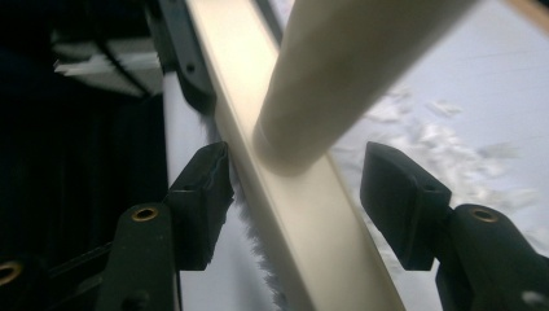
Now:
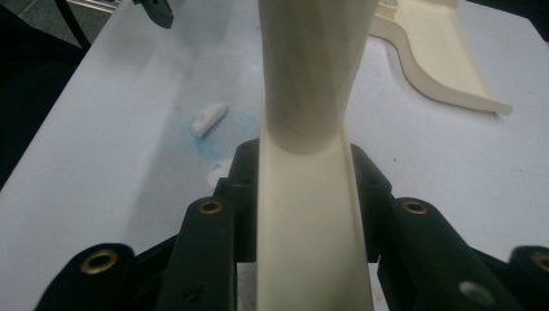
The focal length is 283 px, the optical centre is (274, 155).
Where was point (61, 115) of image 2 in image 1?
[169, 121]
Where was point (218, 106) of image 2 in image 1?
hidden
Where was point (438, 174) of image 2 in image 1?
[398, 80]
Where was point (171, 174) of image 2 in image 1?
hidden
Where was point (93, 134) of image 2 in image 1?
[192, 123]
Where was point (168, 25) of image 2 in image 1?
moved
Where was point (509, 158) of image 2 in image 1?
[441, 57]
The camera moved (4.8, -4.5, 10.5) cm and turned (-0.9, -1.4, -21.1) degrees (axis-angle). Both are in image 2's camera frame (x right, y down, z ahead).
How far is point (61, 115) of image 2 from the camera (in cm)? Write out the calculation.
Same point in image 1: (169, 121)
Lens distortion: small
Corrected for the turn = (169, 121) rotated by (0.9, 1.4, 21.1) degrees = (196, 83)
Disparity in x = 196 - 61 = 135 px
Pixels from centre = 196 - 274 = -78 px
Depth = (focal length * move right - pixels from centre * move ahead) / disparity = (283 * 4.8 - (-78) * 10.5) / 135 = (1358.4 - (-819)) / 135 = 2177.4 / 135 = 16.1 cm
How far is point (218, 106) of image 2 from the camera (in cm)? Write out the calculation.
Same point in image 1: hidden, so can't triangulate
Depth by eye ≈ 18.1 cm
